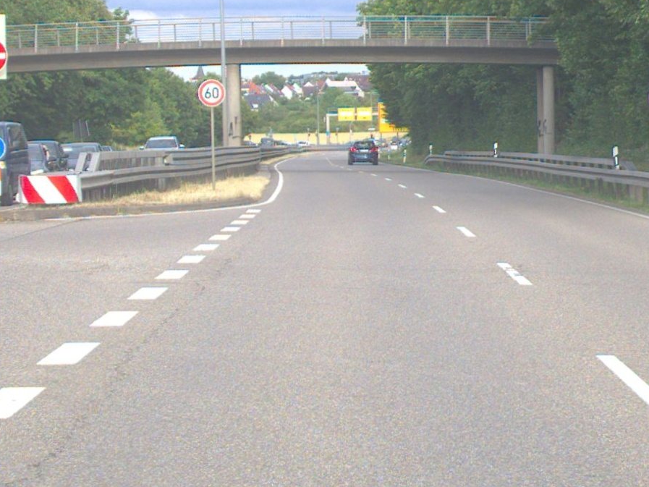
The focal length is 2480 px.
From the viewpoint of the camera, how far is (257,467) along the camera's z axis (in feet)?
36.9

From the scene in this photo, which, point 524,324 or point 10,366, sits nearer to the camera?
point 10,366

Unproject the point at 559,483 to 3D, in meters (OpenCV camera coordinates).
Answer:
(1.02, 1.03, 10.75)

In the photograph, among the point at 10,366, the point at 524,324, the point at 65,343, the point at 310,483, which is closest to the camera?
the point at 310,483

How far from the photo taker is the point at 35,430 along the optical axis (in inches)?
499

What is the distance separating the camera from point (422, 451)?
11.8m

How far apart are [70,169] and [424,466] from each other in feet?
115

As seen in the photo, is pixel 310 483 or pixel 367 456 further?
pixel 367 456

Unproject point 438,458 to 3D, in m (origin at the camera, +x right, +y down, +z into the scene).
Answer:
(0.53, 0.99, 11.51)

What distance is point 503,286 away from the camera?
2438 centimetres

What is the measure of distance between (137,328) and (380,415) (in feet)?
20.1

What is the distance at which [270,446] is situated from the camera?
12.0 meters

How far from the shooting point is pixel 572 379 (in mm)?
15350

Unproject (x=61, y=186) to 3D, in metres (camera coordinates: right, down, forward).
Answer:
(-4.88, -1.06, 46.11)

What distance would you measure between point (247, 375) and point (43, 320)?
4760 mm

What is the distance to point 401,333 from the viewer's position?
1865cm

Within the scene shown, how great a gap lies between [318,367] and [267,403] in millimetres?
2184

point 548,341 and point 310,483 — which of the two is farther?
point 548,341

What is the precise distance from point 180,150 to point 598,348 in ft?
158

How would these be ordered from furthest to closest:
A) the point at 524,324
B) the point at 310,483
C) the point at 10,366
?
the point at 524,324, the point at 10,366, the point at 310,483

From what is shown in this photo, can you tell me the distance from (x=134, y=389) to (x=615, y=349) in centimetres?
420

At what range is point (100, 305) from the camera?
2164 centimetres

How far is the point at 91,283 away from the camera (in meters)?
24.9
